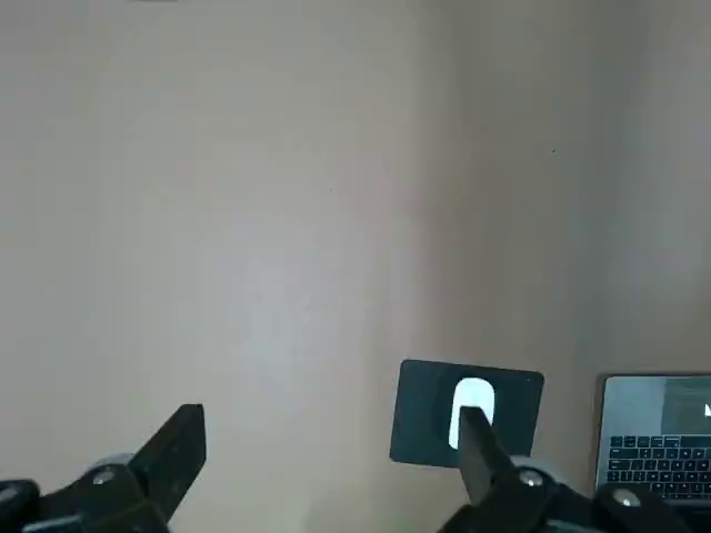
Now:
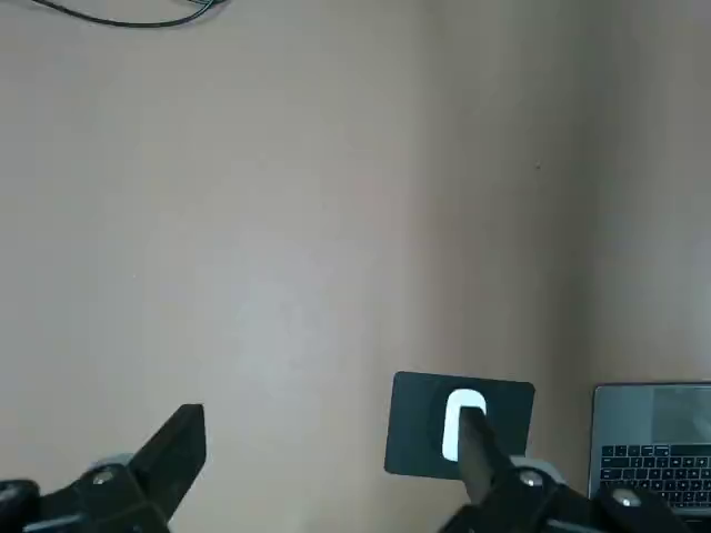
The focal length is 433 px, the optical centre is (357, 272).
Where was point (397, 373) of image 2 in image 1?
[403, 361]
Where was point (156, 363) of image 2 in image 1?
[156, 350]
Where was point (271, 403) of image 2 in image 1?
[274, 391]
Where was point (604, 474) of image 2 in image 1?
[612, 465]
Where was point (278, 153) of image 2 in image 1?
[282, 134]
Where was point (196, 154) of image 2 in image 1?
[196, 134]
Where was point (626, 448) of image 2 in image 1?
[635, 439]
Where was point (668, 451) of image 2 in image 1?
[678, 442]
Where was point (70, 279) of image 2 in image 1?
[67, 263]
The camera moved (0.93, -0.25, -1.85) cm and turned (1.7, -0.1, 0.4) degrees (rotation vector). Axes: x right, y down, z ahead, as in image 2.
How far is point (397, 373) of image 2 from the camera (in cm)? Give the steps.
In image 1: (403, 361)
Lens distortion: small
With the camera's turn undone = (403, 361) rotated by (-1.7, 0.1, -0.4) degrees = (405, 374)
Disparity in x = 405 - 397 = 8 px, too small to triangulate
Estimated depth ≈ 63.1 cm
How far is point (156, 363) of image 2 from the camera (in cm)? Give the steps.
In image 1: (156, 350)
Lens distortion: small
With the camera's turn undone = (156, 350) rotated by (-1.7, 0.1, -0.4) degrees = (156, 365)
Disparity in y = 365 - 363 = 2 px, too small to triangulate
Estimated depth ≈ 63.7 cm
